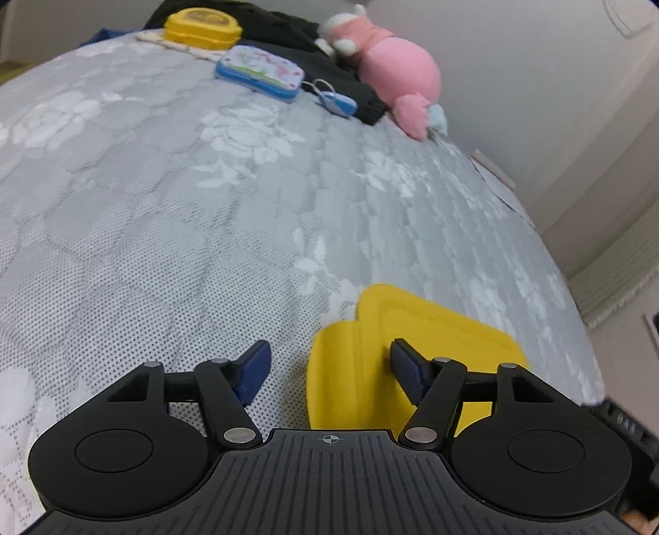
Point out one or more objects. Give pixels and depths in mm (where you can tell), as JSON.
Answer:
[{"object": "yellow case", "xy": [202, 27], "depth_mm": 407}, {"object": "pink plush", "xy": [391, 74], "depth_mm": 667}, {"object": "mattress", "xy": [205, 230], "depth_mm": 228}, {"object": "yellow lid", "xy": [416, 350]}]

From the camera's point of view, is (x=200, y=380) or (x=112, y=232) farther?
(x=112, y=232)

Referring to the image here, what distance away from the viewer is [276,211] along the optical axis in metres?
0.28

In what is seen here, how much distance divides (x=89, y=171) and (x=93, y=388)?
0.18 metres

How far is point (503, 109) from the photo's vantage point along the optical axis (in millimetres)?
932

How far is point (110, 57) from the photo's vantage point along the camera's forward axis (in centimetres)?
30.2

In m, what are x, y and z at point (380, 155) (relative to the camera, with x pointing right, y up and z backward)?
(0.090, 0.207, -0.517)

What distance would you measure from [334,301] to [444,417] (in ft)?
0.62

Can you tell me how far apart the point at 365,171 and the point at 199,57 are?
1.237 ft

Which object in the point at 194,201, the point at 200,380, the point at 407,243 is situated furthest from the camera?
the point at 407,243

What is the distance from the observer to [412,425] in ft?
0.22

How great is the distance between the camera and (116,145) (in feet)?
0.73

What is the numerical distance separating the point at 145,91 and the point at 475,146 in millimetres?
1150

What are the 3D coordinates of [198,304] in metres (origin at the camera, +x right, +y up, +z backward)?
(-0.086, -0.021, -0.189)

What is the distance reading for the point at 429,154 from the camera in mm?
711

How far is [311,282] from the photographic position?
25.5cm

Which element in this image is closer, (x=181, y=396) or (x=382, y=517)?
(x=382, y=517)

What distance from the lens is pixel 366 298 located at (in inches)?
7.50
